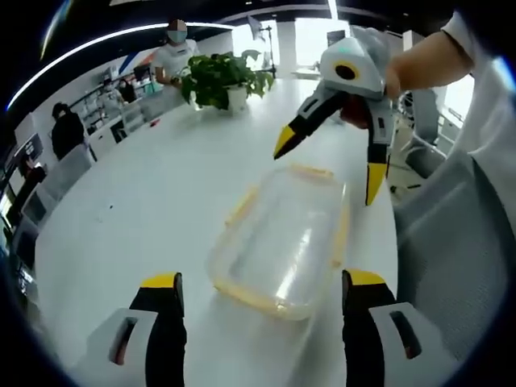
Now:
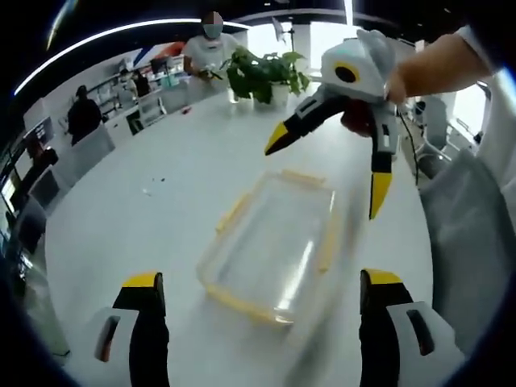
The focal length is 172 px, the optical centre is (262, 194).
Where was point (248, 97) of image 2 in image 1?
[208, 104]
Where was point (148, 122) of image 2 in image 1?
[131, 131]
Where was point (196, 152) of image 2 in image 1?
[142, 174]
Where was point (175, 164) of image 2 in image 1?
[124, 188]
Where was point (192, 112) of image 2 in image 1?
[160, 122]
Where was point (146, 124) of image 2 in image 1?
[129, 134]
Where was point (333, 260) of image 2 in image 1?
[234, 313]
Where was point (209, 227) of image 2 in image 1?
[132, 260]
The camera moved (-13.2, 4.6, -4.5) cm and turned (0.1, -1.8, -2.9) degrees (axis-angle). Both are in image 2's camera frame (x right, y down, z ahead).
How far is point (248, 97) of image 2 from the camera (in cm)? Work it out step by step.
Match in image 1: (208, 104)
Lens distortion: too large to triangulate
Estimated depth ≈ 67.7 cm
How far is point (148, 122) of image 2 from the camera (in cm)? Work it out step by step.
Match in image 1: (131, 131)
Lens distortion: too large to triangulate
Estimated depth ≈ 209.7 cm
